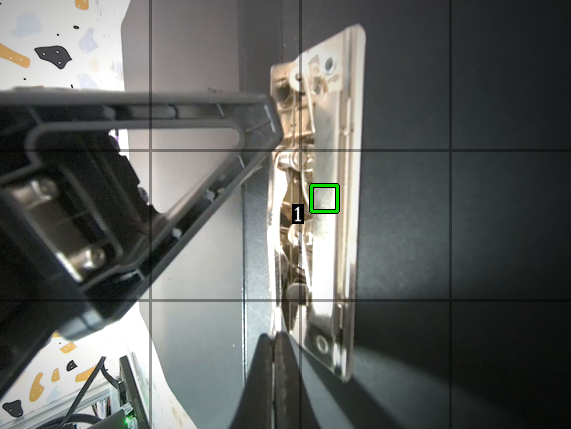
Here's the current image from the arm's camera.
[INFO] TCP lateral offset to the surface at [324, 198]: right: 1.8 cm
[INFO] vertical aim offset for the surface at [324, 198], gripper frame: up: 5.1 cm
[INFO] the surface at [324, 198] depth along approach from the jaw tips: 1.4 cm
